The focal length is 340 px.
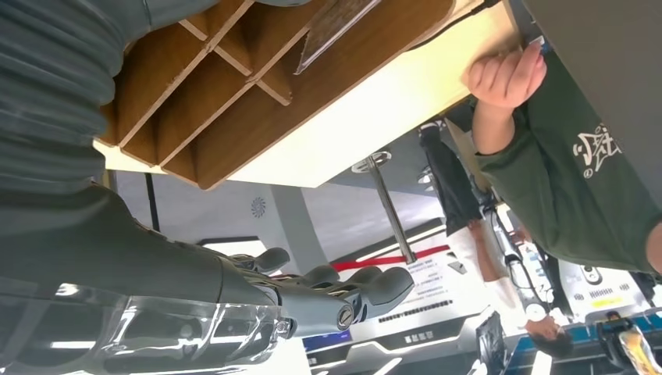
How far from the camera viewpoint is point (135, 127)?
18.9 cm

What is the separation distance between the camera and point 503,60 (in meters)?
0.43

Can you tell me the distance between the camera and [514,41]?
16.86 inches

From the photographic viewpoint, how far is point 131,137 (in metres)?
0.20

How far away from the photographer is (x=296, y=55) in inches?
7.30

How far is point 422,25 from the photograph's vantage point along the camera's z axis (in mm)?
148

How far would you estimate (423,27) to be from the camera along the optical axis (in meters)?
0.15

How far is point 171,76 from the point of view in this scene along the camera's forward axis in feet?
0.56

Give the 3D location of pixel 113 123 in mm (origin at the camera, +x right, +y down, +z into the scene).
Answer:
(-129, -41, 199)

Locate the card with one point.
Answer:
(332,30)

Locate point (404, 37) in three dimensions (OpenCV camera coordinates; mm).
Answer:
(34, -70, 152)
